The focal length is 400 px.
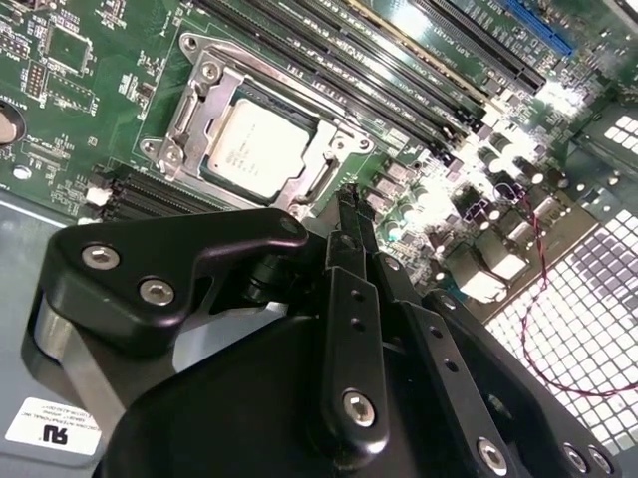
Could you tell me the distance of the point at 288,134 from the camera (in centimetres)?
19.2

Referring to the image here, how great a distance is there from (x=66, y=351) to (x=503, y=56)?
7.63 inches

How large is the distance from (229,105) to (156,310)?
13.9cm

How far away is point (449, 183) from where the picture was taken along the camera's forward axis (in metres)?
0.221

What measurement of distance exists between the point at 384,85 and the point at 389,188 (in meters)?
0.054

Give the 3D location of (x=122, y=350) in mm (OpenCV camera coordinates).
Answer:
(-34, 20, 68)

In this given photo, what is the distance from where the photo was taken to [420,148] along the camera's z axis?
20.8 centimetres

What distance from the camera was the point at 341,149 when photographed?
0.199 meters

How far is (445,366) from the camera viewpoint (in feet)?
0.264

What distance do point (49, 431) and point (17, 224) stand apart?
0.111 meters

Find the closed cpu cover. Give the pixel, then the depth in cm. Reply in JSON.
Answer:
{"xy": [190, 111], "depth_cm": 18.4}

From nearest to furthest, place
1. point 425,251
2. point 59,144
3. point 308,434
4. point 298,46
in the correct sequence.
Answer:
1. point 308,434
2. point 298,46
3. point 59,144
4. point 425,251

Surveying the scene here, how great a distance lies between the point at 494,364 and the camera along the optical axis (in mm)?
96

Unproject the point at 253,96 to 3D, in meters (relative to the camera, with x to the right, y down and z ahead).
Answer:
(-0.030, -0.066, 0.184)

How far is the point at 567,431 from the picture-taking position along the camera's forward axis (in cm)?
8.1

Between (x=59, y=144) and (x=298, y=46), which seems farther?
(x=59, y=144)

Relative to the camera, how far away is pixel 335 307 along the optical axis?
0.085 metres

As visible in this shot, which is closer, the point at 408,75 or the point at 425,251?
the point at 408,75
